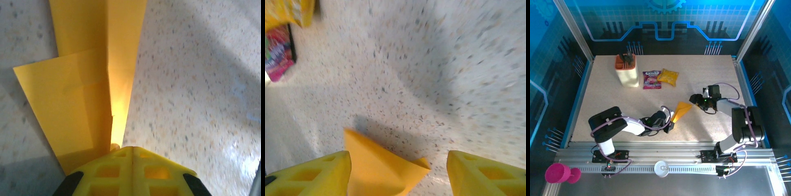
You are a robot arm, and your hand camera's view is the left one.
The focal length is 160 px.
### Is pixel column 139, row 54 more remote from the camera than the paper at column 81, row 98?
Yes

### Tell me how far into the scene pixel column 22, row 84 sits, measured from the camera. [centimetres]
8.0 cm

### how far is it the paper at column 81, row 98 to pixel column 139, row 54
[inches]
2.4 in

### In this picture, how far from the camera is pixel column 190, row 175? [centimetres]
6.1 cm

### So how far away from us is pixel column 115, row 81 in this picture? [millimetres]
99 mm

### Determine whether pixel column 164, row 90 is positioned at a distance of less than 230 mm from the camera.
Yes

